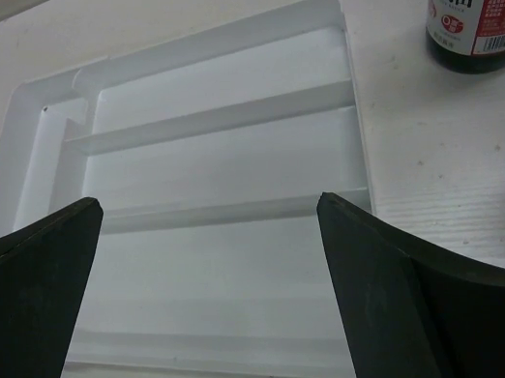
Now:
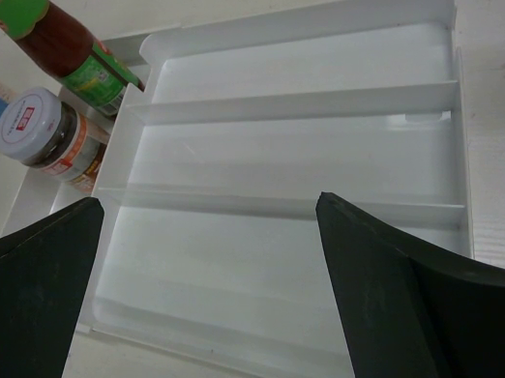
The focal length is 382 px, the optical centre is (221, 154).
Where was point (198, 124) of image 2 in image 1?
[138, 147]
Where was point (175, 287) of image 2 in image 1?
[135, 305]
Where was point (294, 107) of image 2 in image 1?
[222, 120]
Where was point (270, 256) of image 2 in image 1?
[217, 260]
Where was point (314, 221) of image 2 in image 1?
[252, 221]
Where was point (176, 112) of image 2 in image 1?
[116, 139]
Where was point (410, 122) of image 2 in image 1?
[322, 118]
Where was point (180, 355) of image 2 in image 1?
[148, 367]
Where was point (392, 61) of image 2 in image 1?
[301, 65]
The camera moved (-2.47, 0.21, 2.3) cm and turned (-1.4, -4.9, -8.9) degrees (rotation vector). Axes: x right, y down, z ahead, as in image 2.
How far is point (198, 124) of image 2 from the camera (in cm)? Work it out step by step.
Same point in image 1: (138, 147)
Lens distortion: small
Without the rotation = (138, 147) rotated by (1.4, 4.9, 8.9) degrees = (174, 128)
Parallax in x = 174 - 198 = -24 px
Pixels from centre = 174 - 221 = -47 px
Depth = (focal length * move right - pixels from centre * move ahead) / parallax = (382 * (-2.47) - (-47) * 2.3) / (-24) = (-943.54 - (-108.1)) / (-24) = -835.44 / (-24) = 34.8 cm
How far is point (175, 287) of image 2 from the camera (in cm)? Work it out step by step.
Same point in image 1: (135, 305)
Lens distortion: small
Without the rotation = (135, 305) rotated by (1.4, 4.9, 8.9) degrees = (148, 280)
Parallax in x = 148 - 175 = -27 px
Pixels from centre = 148 - 221 = -73 px
Depth = (focal length * move right - pixels from centre * move ahead) / parallax = (382 * (-2.47) - (-73) * 2.3) / (-27) = (-943.54 - (-167.9)) / (-27) = -775.64 / (-27) = 28.7 cm
